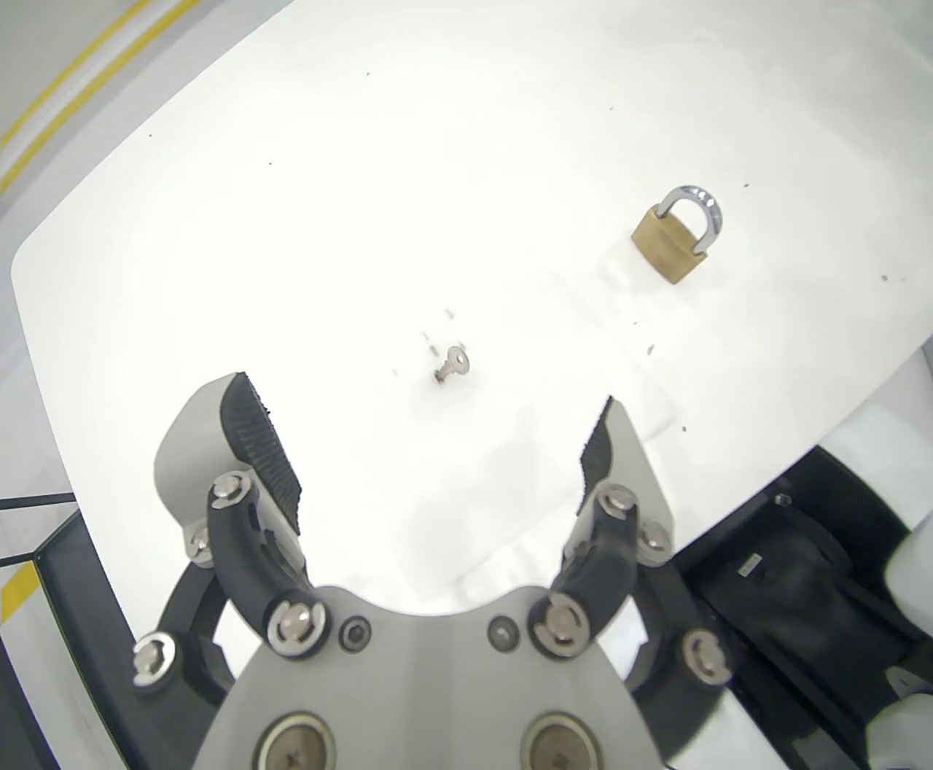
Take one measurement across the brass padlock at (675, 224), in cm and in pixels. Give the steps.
Physical span ≈ 4.2 cm
Edges: (657, 204), (705, 256)
Span in pixels = √((705 − 657)² + (256 − 204)²) = 71 px
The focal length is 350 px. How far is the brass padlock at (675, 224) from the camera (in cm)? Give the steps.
Depth = focal length × physical span ÷ span in pixels = 350 × 4.2 ÷ 71 = 20.7 cm
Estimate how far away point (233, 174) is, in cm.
30.5
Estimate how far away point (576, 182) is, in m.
0.25
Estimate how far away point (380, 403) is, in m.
0.25
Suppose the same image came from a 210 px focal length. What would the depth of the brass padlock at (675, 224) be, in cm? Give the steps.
Depth = focal length × physical span ÷ span in pixels = 210 × 4.2 ÷ 71 = 12.4 cm
